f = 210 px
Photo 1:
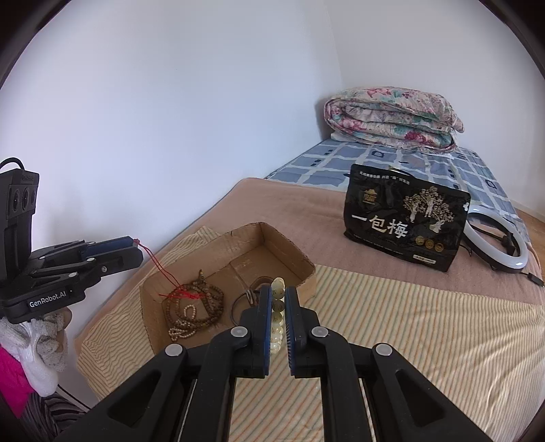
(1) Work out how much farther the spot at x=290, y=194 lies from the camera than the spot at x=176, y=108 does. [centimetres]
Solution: Approximately 16.6 centimetres.
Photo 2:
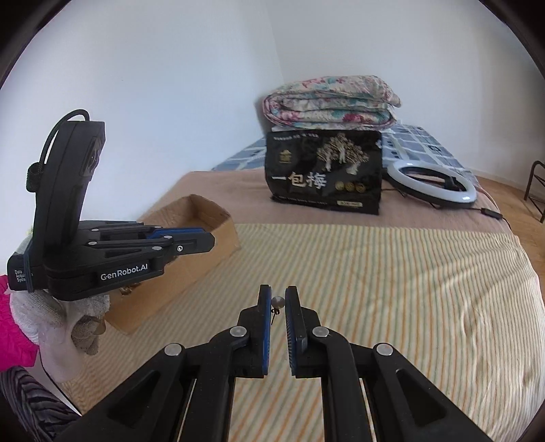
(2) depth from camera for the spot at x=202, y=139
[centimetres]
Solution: I'd estimate 73.9 centimetres.
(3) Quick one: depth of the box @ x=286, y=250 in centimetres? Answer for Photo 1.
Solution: Looks like 35.6 centimetres.
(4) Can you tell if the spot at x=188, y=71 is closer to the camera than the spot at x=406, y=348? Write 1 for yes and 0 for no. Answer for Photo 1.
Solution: 0
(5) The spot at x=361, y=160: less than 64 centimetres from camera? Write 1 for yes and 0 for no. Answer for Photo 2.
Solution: 1
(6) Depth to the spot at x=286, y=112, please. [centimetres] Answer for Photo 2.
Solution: Somewhere near 100.7 centimetres.
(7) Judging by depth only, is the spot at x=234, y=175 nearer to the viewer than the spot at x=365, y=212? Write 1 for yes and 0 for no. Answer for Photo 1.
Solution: 0
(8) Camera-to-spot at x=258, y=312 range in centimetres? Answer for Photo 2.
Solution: About 8.8 centimetres from the camera.
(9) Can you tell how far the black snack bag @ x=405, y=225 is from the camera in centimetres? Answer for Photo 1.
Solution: It's roughly 32.3 centimetres from the lens.
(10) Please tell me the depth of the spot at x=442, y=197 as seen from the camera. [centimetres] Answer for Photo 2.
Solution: Roughly 31.6 centimetres.
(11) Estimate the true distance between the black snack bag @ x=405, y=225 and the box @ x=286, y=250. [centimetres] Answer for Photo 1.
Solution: Close to 22.2 centimetres.
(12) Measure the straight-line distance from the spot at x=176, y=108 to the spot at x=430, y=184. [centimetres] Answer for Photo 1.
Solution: It's about 58.0 centimetres.
